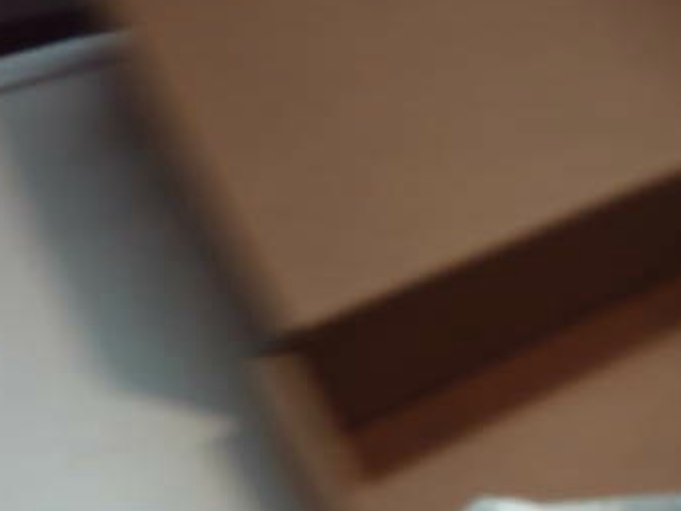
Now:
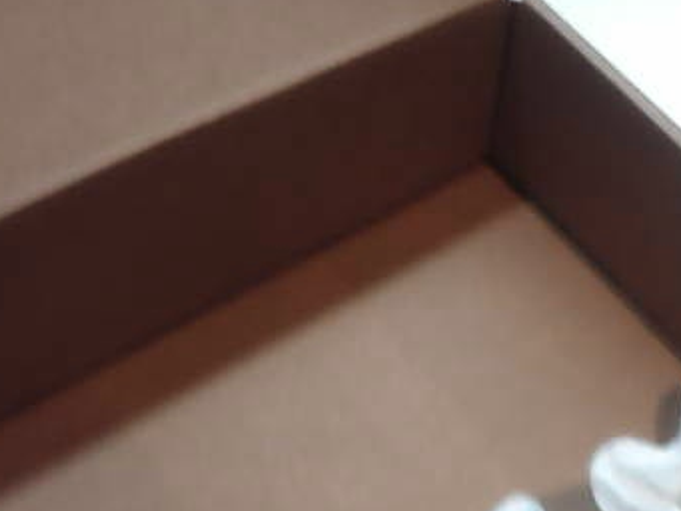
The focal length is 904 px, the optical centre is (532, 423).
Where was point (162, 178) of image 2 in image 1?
[573, 235]
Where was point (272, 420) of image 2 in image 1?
[601, 428]
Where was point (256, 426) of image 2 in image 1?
[589, 432]
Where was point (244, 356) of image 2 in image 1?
[578, 375]
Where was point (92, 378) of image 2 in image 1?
[466, 380]
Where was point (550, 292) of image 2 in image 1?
out of view
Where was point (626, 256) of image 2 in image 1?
out of view
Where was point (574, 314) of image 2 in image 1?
out of view
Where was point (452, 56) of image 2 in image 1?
out of view
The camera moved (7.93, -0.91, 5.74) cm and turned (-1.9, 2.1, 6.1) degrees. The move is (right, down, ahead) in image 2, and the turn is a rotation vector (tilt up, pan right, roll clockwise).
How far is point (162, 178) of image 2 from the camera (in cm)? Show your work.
In image 1: (573, 235)
Lens distortion: small
Corrected for the turn = (573, 235) rotated by (1.9, -2.1, -6.1) degrees = (518, 202)
Parallax in x = 518 - 162 = 356 px
Pixels from centre = 518 - 532 = -14 px
Depth = (focal length × move right - pixels from centre × move ahead) / parallax = (904 × 7.93 - (-14) × 5.74) / 356 = (7168.72 - (-80.36)) / 356 = 7249.08 / 356 = 20.4 cm
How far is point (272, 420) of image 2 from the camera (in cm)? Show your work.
In image 1: (601, 428)
Lens distortion: small
Corrected for the turn = (601, 428) rotated by (1.9, -2.1, -6.1) degrees = (566, 393)
Parallax in x = 566 - 272 = 294 px
Pixels from centre = 566 - 532 = 34 px
Depth = (focal length × move right - pixels from centre × move ahead) / parallax = (904 × 7.93 - 34 × 5.74) / 294 = (7168.72 - 195.16) / 294 = 6973.56 / 294 = 23.7 cm
